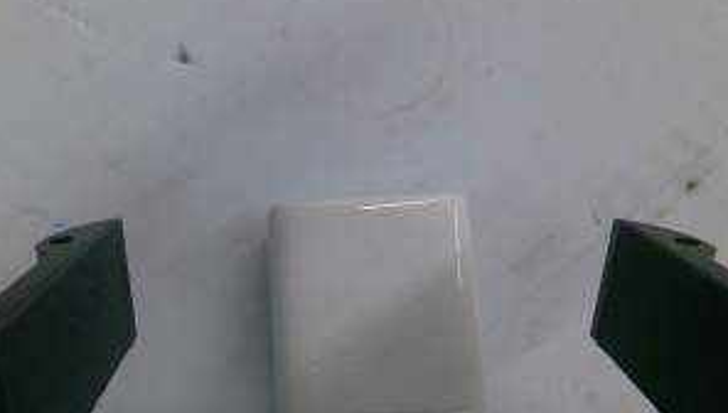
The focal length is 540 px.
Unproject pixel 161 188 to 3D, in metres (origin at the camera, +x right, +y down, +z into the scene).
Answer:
(-0.056, -0.005, 0.144)

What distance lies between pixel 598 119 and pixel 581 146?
1.0cm

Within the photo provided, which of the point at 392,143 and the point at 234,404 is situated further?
the point at 392,143

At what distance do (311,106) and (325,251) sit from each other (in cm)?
5.3

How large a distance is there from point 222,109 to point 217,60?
15 millimetres

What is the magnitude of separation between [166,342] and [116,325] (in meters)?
0.04

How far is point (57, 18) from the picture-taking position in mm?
152

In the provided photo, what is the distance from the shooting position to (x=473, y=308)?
0.12 m

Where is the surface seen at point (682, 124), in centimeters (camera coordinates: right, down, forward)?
(9.1, -2.3, 16.3)

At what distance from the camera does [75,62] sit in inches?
5.90

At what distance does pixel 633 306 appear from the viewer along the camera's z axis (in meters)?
0.10

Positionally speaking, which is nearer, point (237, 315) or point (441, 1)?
point (237, 315)

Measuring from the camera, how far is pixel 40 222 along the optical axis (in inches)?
5.44

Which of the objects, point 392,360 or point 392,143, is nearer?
point 392,360

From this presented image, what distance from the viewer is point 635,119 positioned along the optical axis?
162mm

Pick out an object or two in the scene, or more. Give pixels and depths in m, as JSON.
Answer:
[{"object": "white two-prong plug adapter", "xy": [372, 306], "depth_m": 0.115}]

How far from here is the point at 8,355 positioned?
0.06 meters

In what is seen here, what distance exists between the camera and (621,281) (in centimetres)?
10.2
